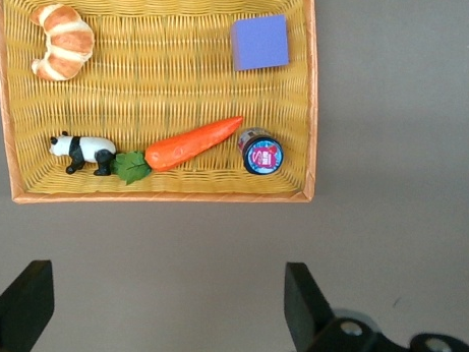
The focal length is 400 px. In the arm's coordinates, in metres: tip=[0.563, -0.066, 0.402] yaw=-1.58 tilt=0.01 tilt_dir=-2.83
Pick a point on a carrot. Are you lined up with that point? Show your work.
Carrot: at (164, 155)
Where the gripper would land: (185, 155)
Gap right in the image ≈ -0.028 m
Gap up in the image ≈ 0.003 m
Image right, in the arm's axes = (cos(yaw), sin(yaw)) = (cos(-1.58), sin(-1.58)) = (-0.009, -1.000)
Image up, in the arm's axes = (-sin(yaw), cos(yaw)) = (1.000, -0.009)
Move = gap right × image right + gap up × image up = -0.028 × (-0.009, -1.000) + 0.003 × (1.000, -0.009) = (0.003, 0.028) m
Target = tip + move = (0.563, -0.066) + (0.003, 0.028) = (0.566, -0.038) m
Length of the move = √(0.003² + 0.028²) = 0.028 m
Lined up (within 0.02 m)? 0.028 ≥ 0.02, so no
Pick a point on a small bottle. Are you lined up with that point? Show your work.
Small bottle: at (261, 152)
Where the gripper would land: (185, 155)
Gap right in the image ≈ 0.094 m
Gap up in the image ≈ 0.011 m
Image right, in the arm's axes = (cos(yaw), sin(yaw)) = (cos(-1.58), sin(-1.58)) = (-0.009, -1.000)
Image up, in the arm's axes = (-sin(yaw), cos(yaw)) = (1.000, -0.009)
Move = gap right × image right + gap up × image up = 0.094 × (-0.009, -1.000) + 0.011 × (1.000, -0.009) = (0.010, -0.094) m
Target = tip + move = (0.563, -0.066) + (0.010, -0.094) = (0.573, -0.160) m
Length of the move = √(0.010² + (-0.094)²) = 0.095 m
Lined up (within 0.02 m)? 0.095 ≥ 0.02, so no
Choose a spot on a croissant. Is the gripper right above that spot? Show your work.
Croissant: at (69, 35)
Where the gripper would land: (185, 155)
Gap right in the image ≈ -0.140 m
Gap up in the image ≈ 0.160 m
Image right, in the arm's axes = (cos(yaw), sin(yaw)) = (cos(-1.58), sin(-1.58)) = (-0.009, -1.000)
Image up, in the arm's axes = (-sin(yaw), cos(yaw)) = (1.000, -0.009)
Move = gap right × image right + gap up × image up = -0.140 × (-0.009, -1.000) + 0.160 × (1.000, -0.009) = (0.161, 0.139) m
Target = tip + move = (0.563, -0.066) + (0.161, 0.139) = (0.724, 0.073) m
Length of the move = √(0.161² + 0.139²) = 0.213 m
Lined up (within 0.02 m)? 0.213 ≥ 0.02, so no
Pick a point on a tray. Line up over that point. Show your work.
Tray: at (160, 78)
Where the gripper would land: (185, 155)
Gap right in the image ≈ -0.032 m
Gap up in the image ≈ 0.105 m
Image right, in the arm's axes = (cos(yaw), sin(yaw)) = (cos(-1.58), sin(-1.58)) = (-0.009, -1.000)
Image up, in the arm's axes = (-sin(yaw), cos(yaw)) = (1.000, -0.009)
Move = gap right × image right + gap up × image up = -0.032 × (-0.009, -1.000) + 0.105 × (1.000, -0.009) = (0.105, 0.031) m
Target = tip + move = (0.563, -0.066) + (0.105, 0.031) = (0.668, -0.035) m
Length of the move = √(0.105² + 0.031²) = 0.109 m
Already lined up (within 0.02 m)? 0.109 ≥ 0.02, so no
